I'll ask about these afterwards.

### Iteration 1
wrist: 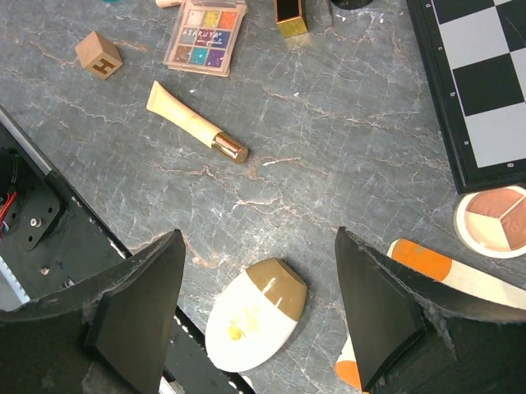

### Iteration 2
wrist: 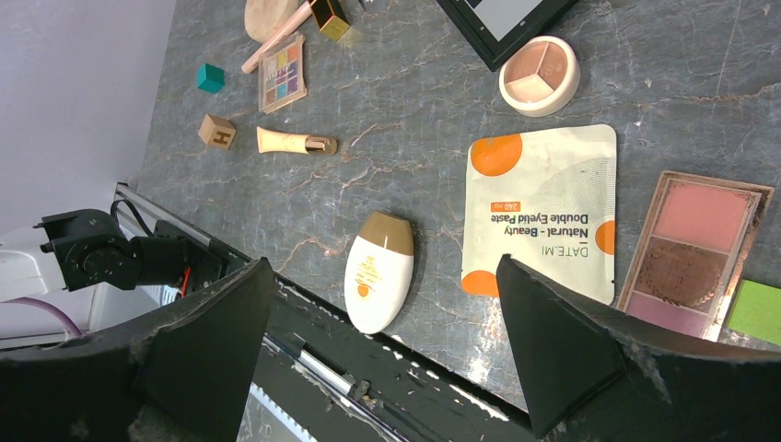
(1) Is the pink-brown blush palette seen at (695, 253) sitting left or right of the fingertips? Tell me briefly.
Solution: Right, no doubt.
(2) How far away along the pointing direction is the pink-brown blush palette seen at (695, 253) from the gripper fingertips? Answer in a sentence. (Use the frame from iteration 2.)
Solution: That'd be 36 mm.
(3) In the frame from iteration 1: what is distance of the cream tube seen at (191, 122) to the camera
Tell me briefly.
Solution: Estimated at 319 mm.
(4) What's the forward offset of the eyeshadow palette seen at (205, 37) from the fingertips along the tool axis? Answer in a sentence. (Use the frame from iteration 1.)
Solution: That'd be 249 mm.
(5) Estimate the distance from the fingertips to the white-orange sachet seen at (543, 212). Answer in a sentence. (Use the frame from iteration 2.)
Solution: Distance is 152 mm.
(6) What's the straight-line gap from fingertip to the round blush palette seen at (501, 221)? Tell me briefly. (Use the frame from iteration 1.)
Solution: 173 mm.
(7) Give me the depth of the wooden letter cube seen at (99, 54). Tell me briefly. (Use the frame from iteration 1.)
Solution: Looks like 356 mm.
